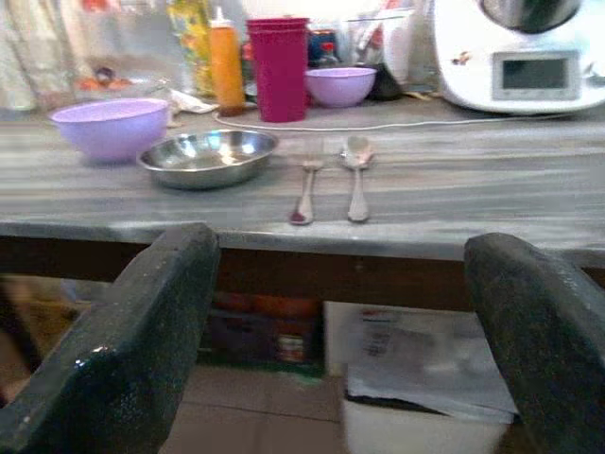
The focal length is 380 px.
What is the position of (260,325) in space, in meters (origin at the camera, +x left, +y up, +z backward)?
(0.113, -0.276, -1.019)

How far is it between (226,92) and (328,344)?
658 mm

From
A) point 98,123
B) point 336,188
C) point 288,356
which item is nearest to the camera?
point 336,188

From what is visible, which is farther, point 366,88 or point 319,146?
point 366,88

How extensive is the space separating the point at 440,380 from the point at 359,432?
21.8cm

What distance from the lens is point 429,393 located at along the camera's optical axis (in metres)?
0.708

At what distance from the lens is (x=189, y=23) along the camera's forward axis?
840 millimetres

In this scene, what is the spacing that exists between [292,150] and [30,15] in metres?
0.853

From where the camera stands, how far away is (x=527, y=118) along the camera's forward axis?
62.1cm

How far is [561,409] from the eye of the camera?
6.5cm

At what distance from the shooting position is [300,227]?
32.9cm

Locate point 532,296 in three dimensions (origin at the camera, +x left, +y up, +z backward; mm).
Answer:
(-44, -14, -73)

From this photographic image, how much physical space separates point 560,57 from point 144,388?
0.750 m

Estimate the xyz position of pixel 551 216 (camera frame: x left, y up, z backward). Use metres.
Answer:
(-0.211, 0.005, -0.326)

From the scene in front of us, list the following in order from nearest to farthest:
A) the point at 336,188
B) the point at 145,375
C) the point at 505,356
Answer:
the point at 145,375 < the point at 505,356 < the point at 336,188

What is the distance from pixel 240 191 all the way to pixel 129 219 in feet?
0.360

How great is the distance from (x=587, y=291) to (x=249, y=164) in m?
0.353

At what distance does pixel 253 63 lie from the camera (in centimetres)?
65.3

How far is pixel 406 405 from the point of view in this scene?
72.8 centimetres

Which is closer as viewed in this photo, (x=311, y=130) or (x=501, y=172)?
(x=501, y=172)

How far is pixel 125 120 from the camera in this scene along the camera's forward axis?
459 mm

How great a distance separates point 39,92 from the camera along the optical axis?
27.86 inches

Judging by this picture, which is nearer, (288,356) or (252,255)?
(252,255)
